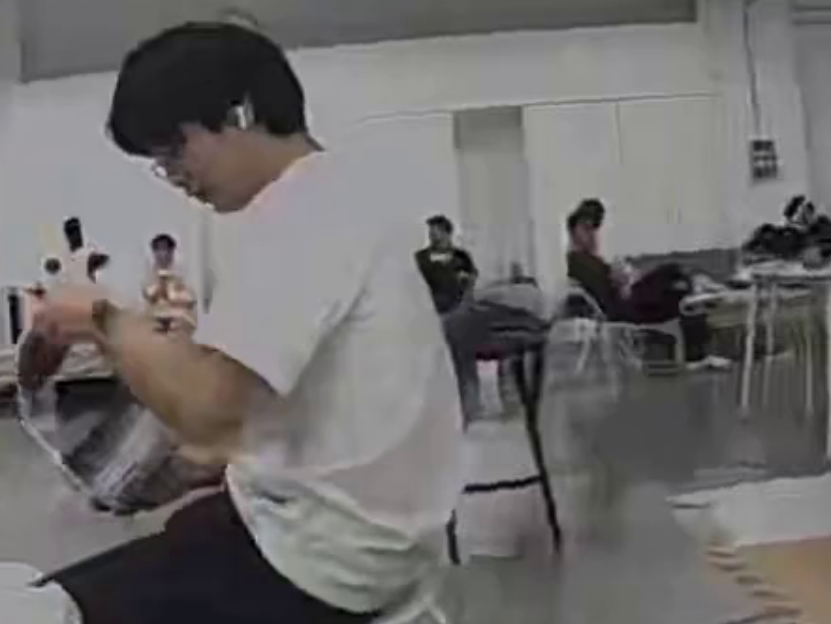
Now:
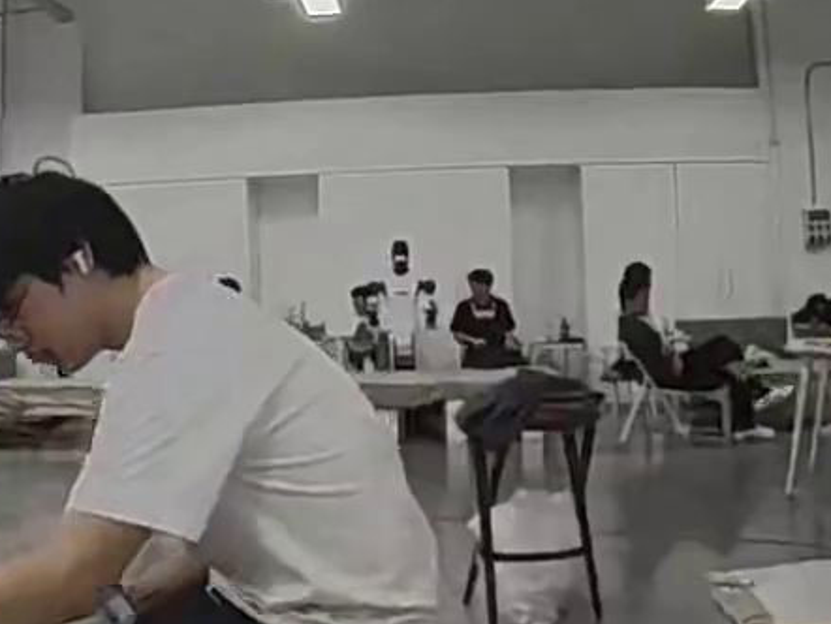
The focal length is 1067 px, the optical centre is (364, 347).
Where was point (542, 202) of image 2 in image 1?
[486, 145]
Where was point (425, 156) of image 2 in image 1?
[367, 106]
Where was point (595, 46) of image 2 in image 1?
out of view
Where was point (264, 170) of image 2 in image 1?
hidden
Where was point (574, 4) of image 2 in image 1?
out of view
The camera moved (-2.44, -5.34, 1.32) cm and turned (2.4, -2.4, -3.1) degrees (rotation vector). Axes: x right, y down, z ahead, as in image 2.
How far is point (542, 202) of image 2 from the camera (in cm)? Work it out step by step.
Same point in image 1: (486, 145)
Lens distortion: small
Corrected for the turn = (486, 145) rotated by (-2.4, 2.4, 3.1) degrees = (540, 198)
Disparity in y = 198 - 202 = -4 px, too small to triangulate
Depth by eye ≈ 839.9 cm
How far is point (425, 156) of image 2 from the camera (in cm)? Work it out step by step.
Same point in image 1: (367, 106)
Lens distortion: small
Corrected for the turn = (367, 106) rotated by (-2.4, 2.4, 3.1) degrees = (423, 154)
Disparity in x = 423 - 425 = -2 px, too small to triangulate
Depth by eye ≈ 845.2 cm
